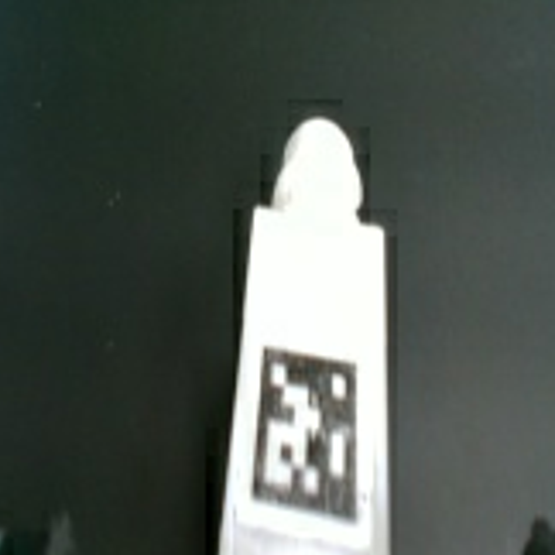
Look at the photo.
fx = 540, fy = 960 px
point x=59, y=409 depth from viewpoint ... 0.14 m.
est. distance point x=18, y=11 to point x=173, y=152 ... 0.07 m.
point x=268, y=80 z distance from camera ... 0.19 m.
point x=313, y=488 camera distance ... 0.10 m.
